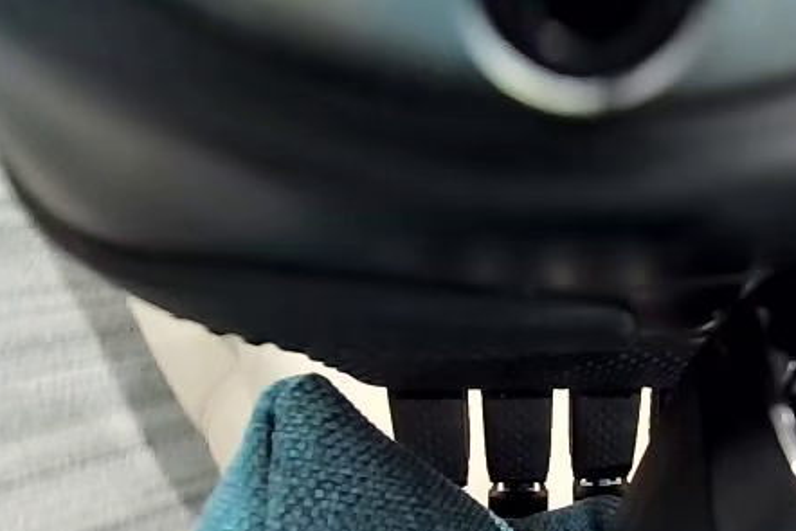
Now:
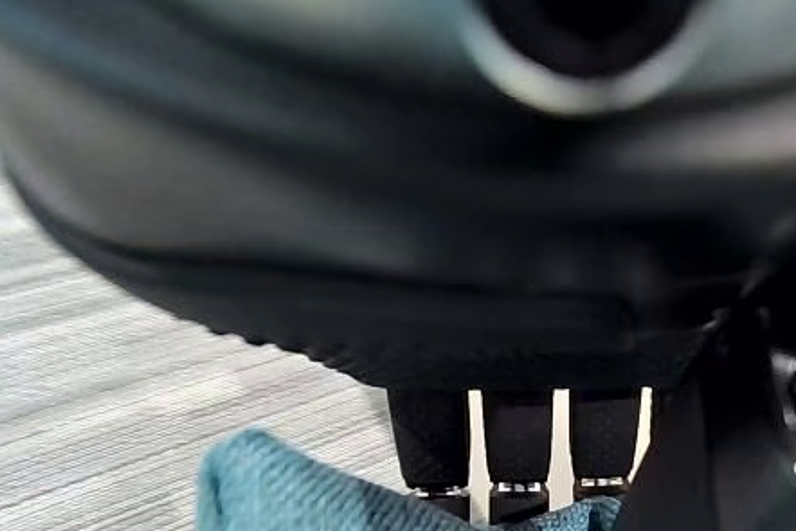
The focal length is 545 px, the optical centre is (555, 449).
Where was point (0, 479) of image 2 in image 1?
out of view
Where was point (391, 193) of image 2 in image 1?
on the gripper
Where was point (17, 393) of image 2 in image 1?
out of view
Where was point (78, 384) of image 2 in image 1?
out of view
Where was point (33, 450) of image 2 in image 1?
out of view
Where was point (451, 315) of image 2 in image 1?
on the gripper
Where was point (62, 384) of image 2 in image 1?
out of view
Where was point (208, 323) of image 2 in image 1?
on the gripper
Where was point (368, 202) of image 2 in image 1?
on the gripper
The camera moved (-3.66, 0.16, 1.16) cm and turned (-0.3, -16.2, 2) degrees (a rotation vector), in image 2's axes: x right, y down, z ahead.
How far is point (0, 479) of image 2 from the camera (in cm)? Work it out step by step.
Match in image 1: out of view, so can't triangulate
Depth: about 58.6 cm
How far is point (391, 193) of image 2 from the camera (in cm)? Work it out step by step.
Match in image 1: it moves with the camera, so can't triangulate
Depth: about 5.3 cm
